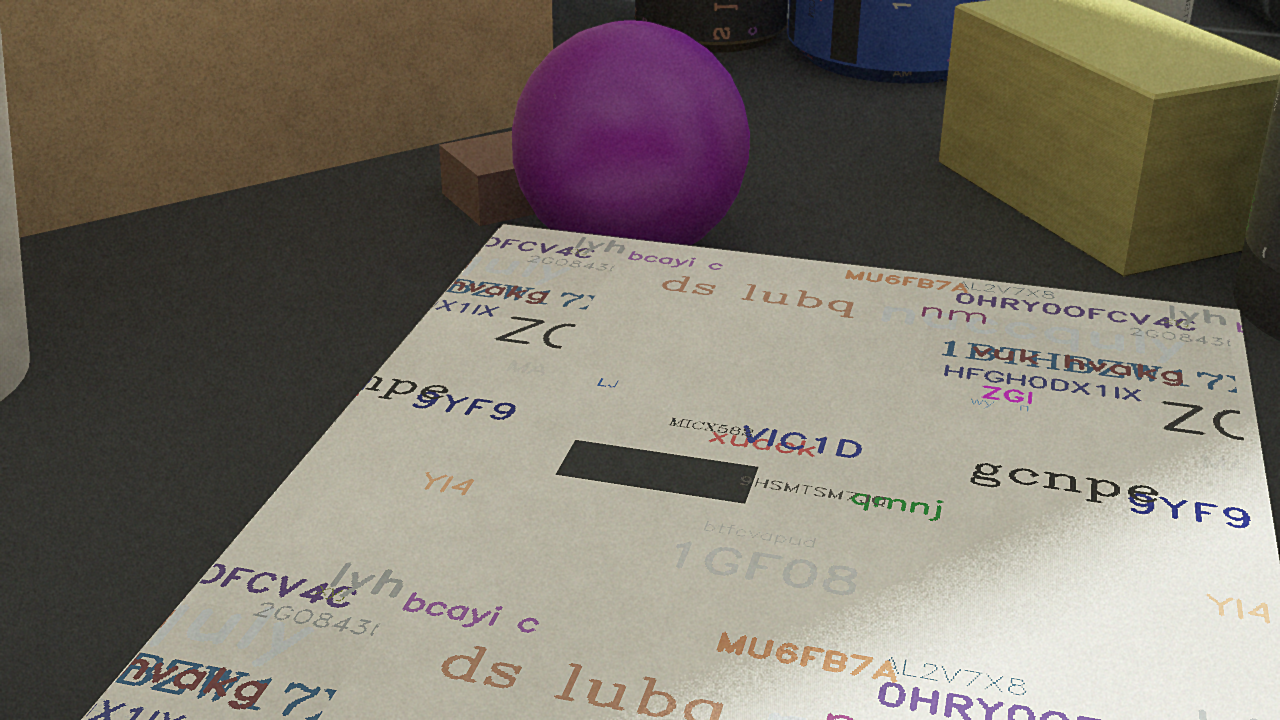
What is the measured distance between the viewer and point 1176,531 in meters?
0.243

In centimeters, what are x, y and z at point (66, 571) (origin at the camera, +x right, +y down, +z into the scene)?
(-9.9, 3.7, 26.6)

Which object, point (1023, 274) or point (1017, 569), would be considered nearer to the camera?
point (1017, 569)

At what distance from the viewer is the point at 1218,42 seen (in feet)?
1.252

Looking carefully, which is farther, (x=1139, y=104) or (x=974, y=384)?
(x=1139, y=104)

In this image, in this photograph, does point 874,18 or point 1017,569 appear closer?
point 1017,569

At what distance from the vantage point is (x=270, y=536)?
9.47 inches

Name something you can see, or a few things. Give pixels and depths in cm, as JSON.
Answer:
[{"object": "ball", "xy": [631, 135], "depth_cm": 33.9}]

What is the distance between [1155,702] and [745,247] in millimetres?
195

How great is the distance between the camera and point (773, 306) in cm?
31.0

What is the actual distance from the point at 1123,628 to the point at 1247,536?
34mm

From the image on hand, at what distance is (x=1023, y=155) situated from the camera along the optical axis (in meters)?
0.395

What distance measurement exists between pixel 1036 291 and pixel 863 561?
10.4 centimetres

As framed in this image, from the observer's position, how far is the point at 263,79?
406 mm

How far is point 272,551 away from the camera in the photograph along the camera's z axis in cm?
23.7

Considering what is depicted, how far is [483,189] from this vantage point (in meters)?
0.390

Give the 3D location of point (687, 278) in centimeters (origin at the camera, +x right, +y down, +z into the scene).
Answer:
(1.0, -1.7, 32.1)

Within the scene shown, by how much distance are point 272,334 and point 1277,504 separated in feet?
0.690
